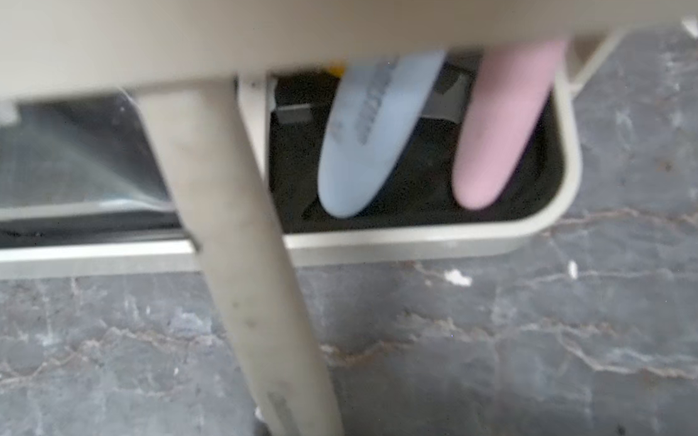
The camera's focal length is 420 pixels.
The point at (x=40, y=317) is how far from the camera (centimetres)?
about 11.3 centimetres
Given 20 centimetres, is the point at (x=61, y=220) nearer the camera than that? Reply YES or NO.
YES
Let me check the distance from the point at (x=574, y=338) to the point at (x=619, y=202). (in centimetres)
about 3.3 centimetres
